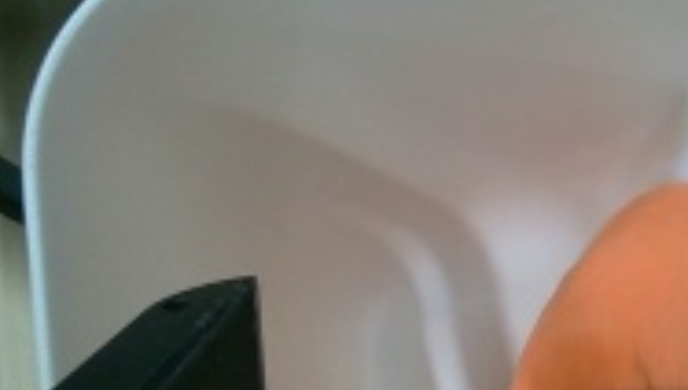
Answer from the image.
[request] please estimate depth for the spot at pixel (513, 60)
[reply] It's 20.3 centimetres away.
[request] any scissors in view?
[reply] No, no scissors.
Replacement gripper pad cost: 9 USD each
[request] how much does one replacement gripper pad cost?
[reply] 9 USD
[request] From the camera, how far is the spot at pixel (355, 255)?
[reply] Roughly 24.6 centimetres.
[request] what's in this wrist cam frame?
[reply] A close-up of a pale, smooth container with rounded corners, with a rounded orange object at the right and a dark angular piece at the lower left.
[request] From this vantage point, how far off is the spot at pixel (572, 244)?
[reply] It's 25.6 centimetres away.
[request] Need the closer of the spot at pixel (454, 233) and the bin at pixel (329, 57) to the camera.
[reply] The bin at pixel (329, 57) is nearer the lens.
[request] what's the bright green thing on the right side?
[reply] The thing on the right side is orange, not green.
